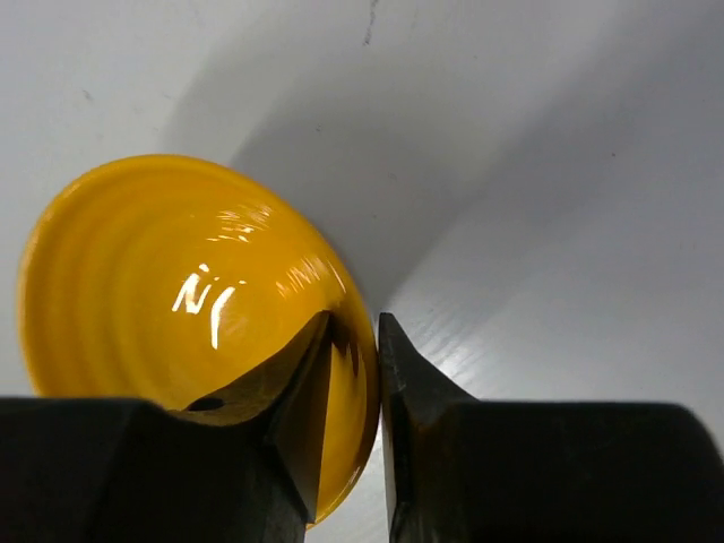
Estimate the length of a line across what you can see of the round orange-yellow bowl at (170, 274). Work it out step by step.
Real size ~ 12.0 cm
Edge pixels: (32, 235), (376, 391)
Size in the image = sqrt((376 - 32)**2 + (391 - 235)**2) = 378 px
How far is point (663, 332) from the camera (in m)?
0.179
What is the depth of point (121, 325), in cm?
17.5
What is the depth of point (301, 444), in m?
0.093
